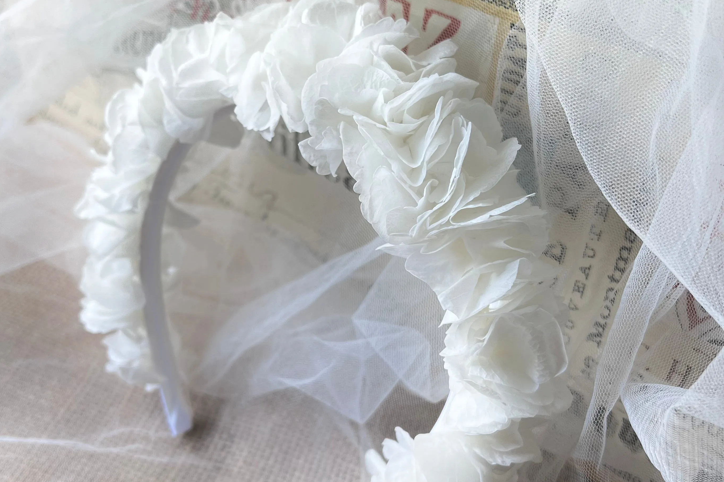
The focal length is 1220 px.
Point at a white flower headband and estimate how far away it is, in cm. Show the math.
Pixel: (401, 197)
Opposite edges: (188, 31), (525, 461)
Apparent size = √((525 - 188)² + (461 - 31)²) = 546 px
Physical size ≈ 17.5 cm
Depth = focal length × physical size / apparent size = 1220 × 17.5 / 546 = 39.1 cm
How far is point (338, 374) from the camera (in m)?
0.49
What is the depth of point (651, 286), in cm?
36.9
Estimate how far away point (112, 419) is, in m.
0.52
